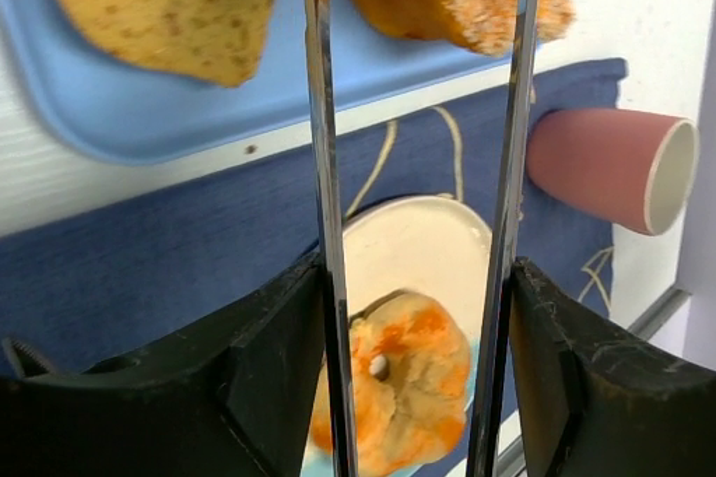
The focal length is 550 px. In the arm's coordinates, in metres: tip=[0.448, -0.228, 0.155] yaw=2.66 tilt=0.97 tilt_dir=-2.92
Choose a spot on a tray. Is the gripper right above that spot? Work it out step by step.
Tray: pixel (126, 115)
Going straight down, the gripper lands at: (197, 179)
Offset right in the picture ≈ -0.023 m
Offset up in the picture ≈ 0.031 m
Picture right, in the arm's axes = (cos(yaw), sin(yaw)) = (cos(2.66), sin(2.66)) = (-0.886, 0.463)
Picture up, in the arm's axes = (-sin(yaw), cos(yaw)) = (-0.463, -0.886)
Move = offset right × picture right + offset up × picture up = -0.023 × (-0.886, 0.463) + 0.031 × (-0.463, -0.886) = (0.006, -0.038) m
Goal = tip + move = (0.448, -0.228) + (0.006, -0.038) = (0.454, -0.266) m
Distance to move = √(0.006² + (-0.038)²) = 0.038 m
Lined up (within 0.02 m)? 0.038 ≥ 0.02, so no
